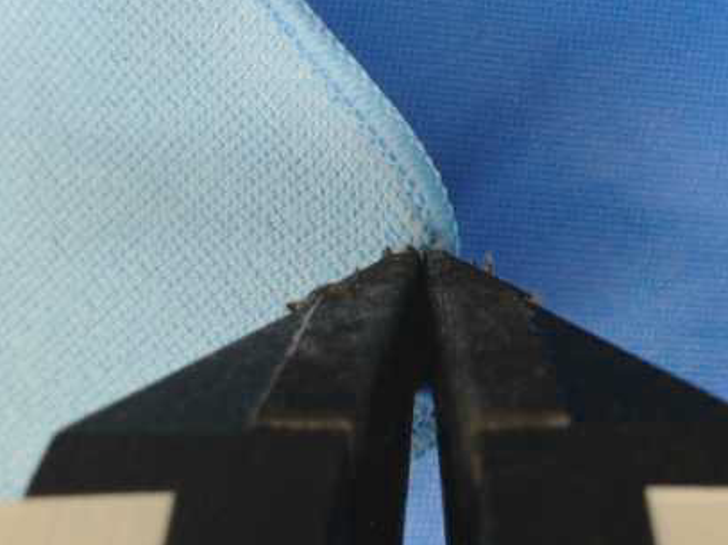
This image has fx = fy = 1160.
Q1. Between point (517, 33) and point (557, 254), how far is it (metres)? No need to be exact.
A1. 0.04 m

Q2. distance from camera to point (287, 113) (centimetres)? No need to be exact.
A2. 18 cm

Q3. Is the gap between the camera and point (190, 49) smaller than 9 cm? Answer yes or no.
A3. No

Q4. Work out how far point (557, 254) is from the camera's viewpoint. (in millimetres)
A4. 185 mm

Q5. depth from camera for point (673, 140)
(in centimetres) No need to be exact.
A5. 18 cm

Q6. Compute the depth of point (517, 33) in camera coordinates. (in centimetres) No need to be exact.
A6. 18 cm

